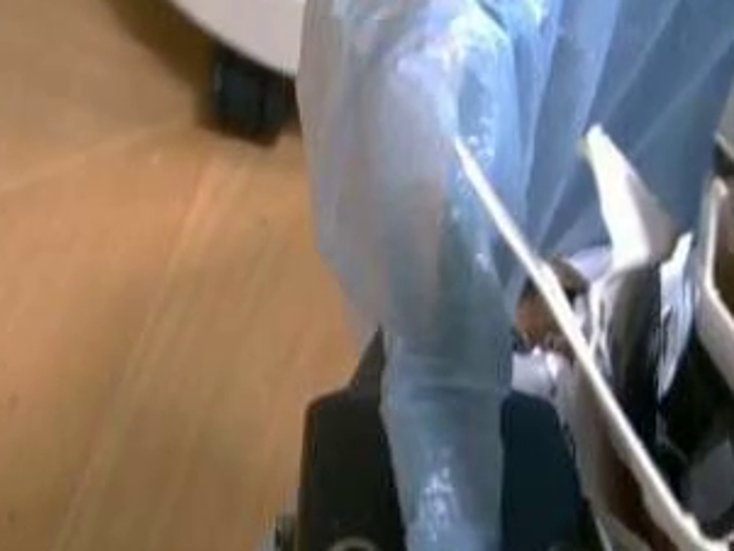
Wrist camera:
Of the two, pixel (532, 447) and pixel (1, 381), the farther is pixel (1, 381).
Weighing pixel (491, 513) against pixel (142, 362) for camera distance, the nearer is pixel (491, 513).
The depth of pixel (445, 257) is 10.4 cm.
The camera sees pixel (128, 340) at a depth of 43.9 cm.
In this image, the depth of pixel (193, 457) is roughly 41.8 cm.
